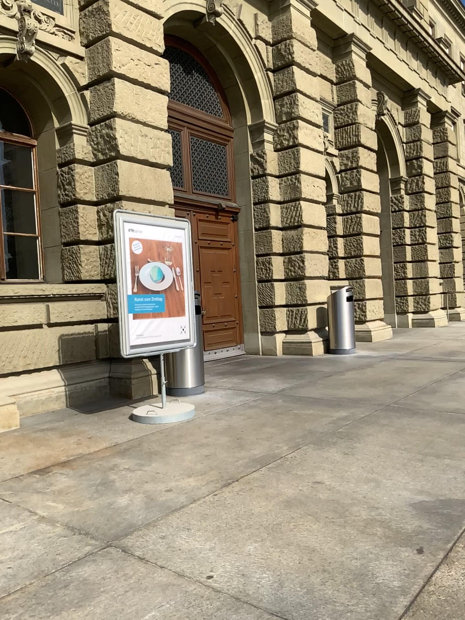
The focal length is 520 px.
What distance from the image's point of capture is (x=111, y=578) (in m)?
2.23

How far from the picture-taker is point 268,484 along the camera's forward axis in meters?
3.20

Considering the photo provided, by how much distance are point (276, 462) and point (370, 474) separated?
0.68 m

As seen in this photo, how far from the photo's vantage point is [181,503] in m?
2.98

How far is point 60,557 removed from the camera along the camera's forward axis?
243cm

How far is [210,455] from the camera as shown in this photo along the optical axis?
12.6 ft

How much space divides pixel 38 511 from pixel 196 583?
48.0 inches

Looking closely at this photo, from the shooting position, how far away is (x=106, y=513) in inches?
114

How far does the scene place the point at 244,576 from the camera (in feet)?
7.17

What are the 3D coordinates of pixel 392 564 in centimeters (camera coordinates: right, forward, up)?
(69, 221, -111)

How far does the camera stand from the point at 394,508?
272cm

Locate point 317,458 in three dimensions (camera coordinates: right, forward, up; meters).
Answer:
(0.60, 3.62, -1.08)

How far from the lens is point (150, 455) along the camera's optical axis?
154 inches

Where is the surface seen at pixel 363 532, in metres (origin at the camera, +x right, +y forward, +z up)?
(0.64, 2.49, -1.11)
